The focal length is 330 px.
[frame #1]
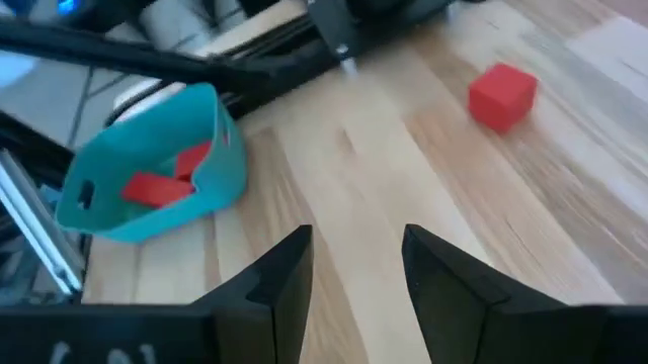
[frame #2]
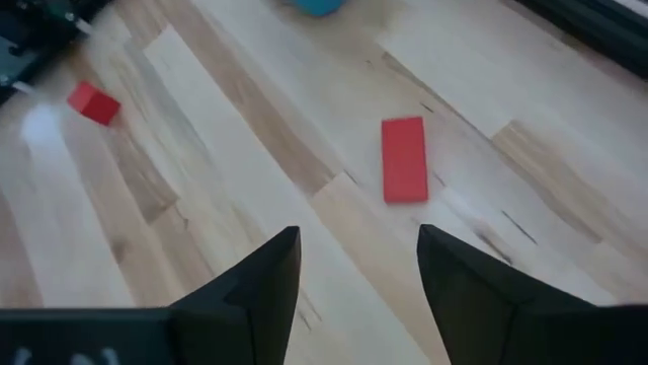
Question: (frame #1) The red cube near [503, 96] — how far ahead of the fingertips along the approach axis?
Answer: Something like 4.5 inches.

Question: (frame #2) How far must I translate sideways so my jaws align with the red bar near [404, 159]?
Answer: About 1.7 inches to the right, I think.

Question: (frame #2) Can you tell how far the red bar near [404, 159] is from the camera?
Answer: 9.1 inches from the camera.

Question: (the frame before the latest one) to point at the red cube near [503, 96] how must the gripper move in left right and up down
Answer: Roughly 3.9 inches to the right and 1.4 inches up.

